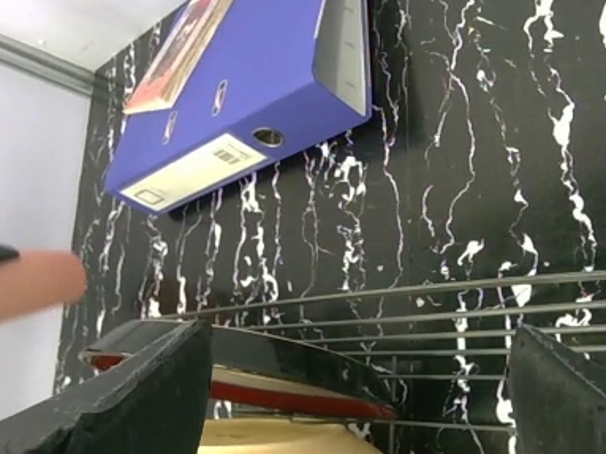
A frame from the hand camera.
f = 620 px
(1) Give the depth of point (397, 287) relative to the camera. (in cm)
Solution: 45.9 centimetres
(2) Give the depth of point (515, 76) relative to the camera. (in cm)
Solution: 42.9 centimetres
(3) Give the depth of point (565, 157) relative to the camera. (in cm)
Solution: 38.6 centimetres
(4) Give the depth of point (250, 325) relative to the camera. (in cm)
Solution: 57.5 centimetres
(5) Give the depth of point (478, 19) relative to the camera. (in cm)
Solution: 46.6 centimetres
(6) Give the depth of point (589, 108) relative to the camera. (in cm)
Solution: 38.1 centimetres
